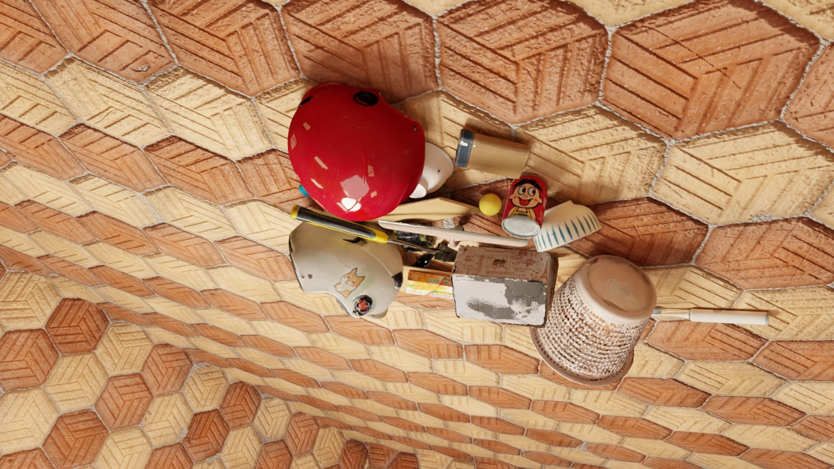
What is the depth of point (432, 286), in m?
1.374
